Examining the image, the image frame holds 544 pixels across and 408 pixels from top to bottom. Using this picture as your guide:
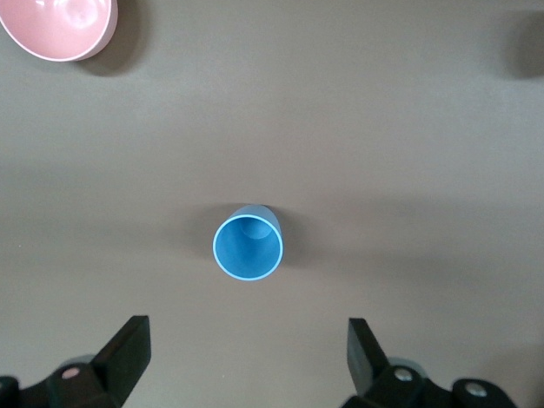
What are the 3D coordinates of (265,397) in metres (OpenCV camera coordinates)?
(-0.011, 0.317, 0.548)

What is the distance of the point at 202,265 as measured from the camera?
501 mm

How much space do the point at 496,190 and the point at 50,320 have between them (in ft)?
2.288

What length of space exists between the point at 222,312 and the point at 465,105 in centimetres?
44.9

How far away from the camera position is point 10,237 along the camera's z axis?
1.662ft

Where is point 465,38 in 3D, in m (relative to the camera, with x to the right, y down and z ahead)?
(0.242, -0.207, 0.415)

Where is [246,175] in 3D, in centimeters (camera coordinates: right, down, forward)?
(-3.5, -3.9, 46.7)

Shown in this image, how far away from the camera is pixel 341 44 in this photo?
16.68 inches

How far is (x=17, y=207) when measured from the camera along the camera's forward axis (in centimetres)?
49.5

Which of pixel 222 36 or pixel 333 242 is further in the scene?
pixel 333 242

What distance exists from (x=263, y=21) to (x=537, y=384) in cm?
67.1

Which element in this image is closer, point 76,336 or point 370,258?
point 370,258

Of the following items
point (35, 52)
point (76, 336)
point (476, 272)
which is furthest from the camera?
point (76, 336)

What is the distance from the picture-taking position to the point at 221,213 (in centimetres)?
48.2

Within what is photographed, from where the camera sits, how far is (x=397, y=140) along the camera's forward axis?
0.446 metres

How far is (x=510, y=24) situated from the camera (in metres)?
0.409

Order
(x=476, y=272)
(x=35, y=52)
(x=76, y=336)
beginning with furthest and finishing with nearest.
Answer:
(x=76, y=336)
(x=476, y=272)
(x=35, y=52)

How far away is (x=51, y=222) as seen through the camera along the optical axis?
0.498m

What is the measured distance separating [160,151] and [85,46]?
15.6 cm

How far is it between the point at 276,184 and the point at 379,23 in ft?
0.795

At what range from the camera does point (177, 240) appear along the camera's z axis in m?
0.494

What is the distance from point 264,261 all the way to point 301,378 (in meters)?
0.248

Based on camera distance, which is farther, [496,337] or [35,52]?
[496,337]
